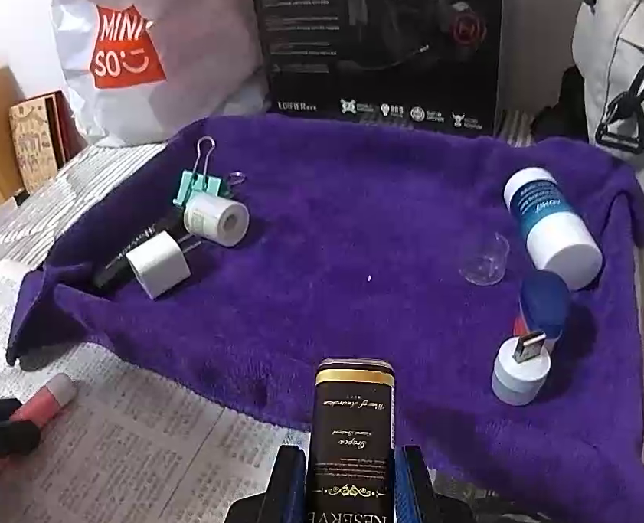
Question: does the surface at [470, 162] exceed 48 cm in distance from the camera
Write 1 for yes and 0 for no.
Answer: 0

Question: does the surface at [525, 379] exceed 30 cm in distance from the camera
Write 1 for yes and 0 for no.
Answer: 0

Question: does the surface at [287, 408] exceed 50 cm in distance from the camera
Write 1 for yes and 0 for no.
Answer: 0

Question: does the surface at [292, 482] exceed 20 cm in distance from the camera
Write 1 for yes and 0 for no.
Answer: 0

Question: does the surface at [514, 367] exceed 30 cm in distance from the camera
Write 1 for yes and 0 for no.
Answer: 0

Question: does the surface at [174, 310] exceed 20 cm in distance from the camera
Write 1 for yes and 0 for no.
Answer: 1

